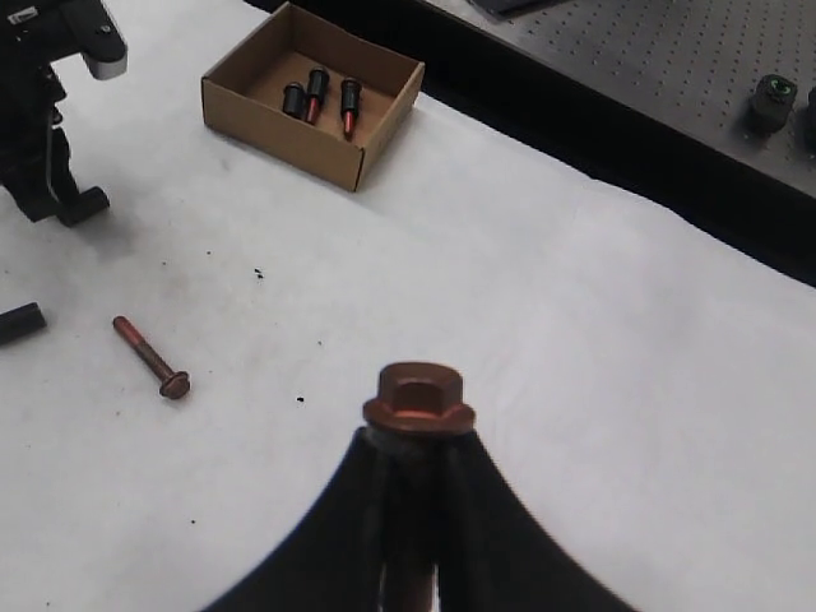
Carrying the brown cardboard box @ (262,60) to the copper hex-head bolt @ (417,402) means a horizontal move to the right in the frame.
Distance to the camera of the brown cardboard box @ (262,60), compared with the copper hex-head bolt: farther.
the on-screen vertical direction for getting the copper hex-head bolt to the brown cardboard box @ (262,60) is up
